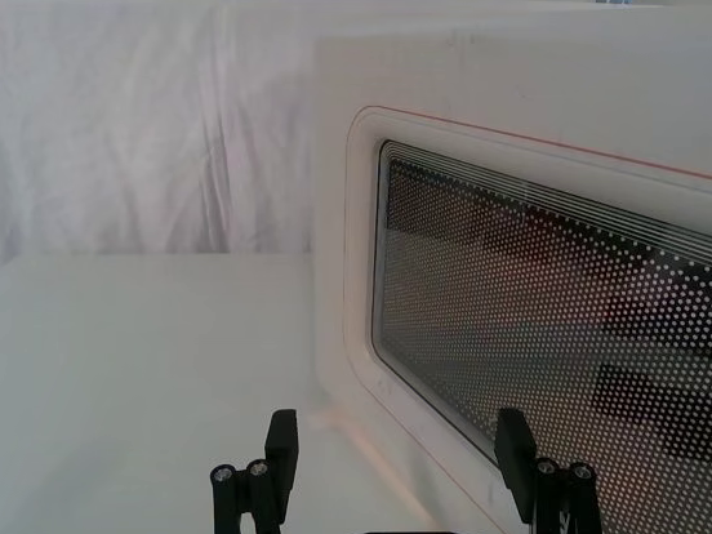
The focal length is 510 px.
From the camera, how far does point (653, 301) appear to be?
0.158 m

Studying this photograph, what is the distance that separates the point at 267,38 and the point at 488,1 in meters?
0.273

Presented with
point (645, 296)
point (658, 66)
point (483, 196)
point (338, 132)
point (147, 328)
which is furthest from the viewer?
point (147, 328)

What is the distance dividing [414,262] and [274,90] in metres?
0.444

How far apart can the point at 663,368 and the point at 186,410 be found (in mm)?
305

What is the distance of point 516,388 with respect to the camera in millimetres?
216

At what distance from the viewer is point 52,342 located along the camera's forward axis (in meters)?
0.440

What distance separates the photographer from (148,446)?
1.090 feet

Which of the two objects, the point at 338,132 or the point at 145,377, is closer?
the point at 338,132

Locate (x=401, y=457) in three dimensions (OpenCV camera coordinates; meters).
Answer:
(0.027, 0.110, 0.299)

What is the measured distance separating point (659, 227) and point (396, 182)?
5.19 inches

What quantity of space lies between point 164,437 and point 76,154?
17.71 inches

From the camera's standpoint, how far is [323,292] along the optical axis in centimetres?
33.2

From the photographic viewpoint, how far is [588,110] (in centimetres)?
15.4

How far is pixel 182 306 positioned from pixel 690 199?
458mm

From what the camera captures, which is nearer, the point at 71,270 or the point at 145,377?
the point at 145,377

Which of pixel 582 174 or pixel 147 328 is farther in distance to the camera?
pixel 147 328

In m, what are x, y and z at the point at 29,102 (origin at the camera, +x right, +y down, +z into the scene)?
(-0.392, -0.198, 0.610)

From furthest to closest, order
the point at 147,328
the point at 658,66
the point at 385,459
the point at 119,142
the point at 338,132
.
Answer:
the point at 119,142
the point at 147,328
the point at 385,459
the point at 338,132
the point at 658,66

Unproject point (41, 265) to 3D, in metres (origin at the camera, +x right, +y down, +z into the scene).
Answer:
(-0.356, -0.002, 0.584)

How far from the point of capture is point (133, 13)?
1.916 feet

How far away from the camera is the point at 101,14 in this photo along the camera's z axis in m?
0.582

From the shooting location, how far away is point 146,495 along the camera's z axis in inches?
11.70
